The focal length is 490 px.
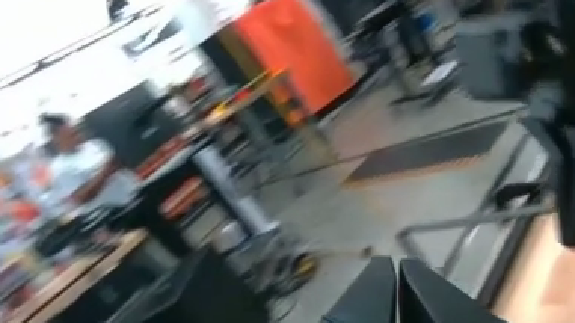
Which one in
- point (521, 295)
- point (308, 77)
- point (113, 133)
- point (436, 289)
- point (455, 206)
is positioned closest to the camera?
point (436, 289)

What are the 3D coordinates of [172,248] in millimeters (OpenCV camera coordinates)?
(-775, 601, 3455)

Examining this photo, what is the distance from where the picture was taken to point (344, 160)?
4.642 metres

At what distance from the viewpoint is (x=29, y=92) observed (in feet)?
14.128

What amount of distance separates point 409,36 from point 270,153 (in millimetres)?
1845

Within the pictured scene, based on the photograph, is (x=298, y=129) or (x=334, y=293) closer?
(x=334, y=293)

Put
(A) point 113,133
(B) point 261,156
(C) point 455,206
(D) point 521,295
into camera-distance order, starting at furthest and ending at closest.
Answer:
1. (B) point 261,156
2. (A) point 113,133
3. (C) point 455,206
4. (D) point 521,295

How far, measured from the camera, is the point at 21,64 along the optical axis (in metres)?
4.314

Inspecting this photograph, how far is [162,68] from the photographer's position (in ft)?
16.232

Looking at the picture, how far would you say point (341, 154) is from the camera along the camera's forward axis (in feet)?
15.860

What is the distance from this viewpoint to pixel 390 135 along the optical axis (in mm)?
4495

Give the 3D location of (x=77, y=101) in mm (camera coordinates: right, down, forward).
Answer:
(-1780, -502, 4500)

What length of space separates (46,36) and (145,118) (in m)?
1.659

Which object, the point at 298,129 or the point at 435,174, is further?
the point at 298,129

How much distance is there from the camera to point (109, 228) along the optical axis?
3197 millimetres

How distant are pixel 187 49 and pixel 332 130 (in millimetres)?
1860

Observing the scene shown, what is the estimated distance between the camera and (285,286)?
3092 mm

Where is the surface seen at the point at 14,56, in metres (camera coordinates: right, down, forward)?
(-2.167, -0.831, 4.279)

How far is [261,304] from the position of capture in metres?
2.879

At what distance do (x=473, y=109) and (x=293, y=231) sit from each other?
67.44 inches

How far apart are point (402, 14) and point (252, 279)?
2784 mm

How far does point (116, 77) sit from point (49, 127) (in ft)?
4.522

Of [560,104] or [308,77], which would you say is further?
[308,77]
